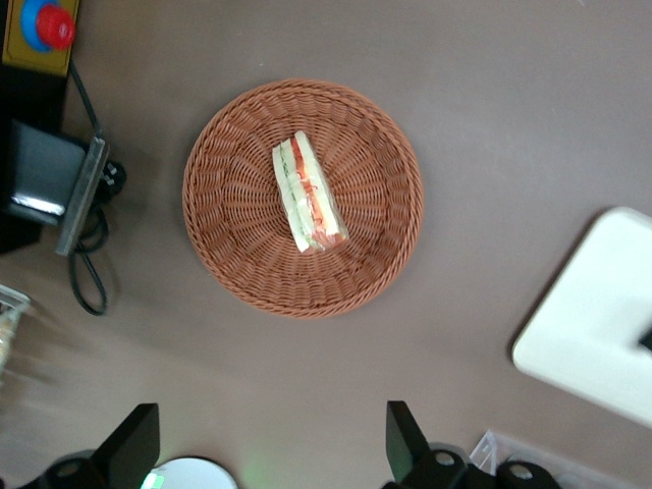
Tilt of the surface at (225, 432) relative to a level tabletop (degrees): 0
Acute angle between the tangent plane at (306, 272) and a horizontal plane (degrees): 5
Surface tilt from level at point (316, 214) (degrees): 42
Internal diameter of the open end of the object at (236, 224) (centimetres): 27
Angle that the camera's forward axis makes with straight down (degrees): 16
